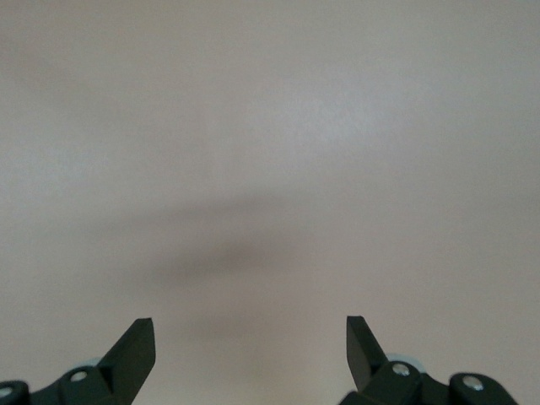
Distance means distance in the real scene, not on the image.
Query: How long would a straight line from the spot at pixel (489, 328) to the spot at pixel (303, 112) be? Round it.
Result: 52 cm
Query: What's the range from the camera to the spot at pixel (423, 265)? Round it.
Result: 58 cm
Query: Please determine how far apart the spot at pixel (207, 392) and the spot at pixel (412, 280) are. Round it.
Result: 45 cm
Query: Give me the depth of the spot at pixel (207, 392). Round it.
Result: 64 cm
Query: How far away from the viewer does the spot at pixel (303, 112) sit? Round it.
Result: 56 cm
Query: What's the camera depth reading for the spot at pixel (186, 105)? Round it.
Result: 56 cm
Query: Is the spot at pixel (228, 253) more distant from the camera than 100 cm? (Y/N)
Result: N
Query: distance camera the spot at pixel (489, 328)
Round it.
Result: 60 cm
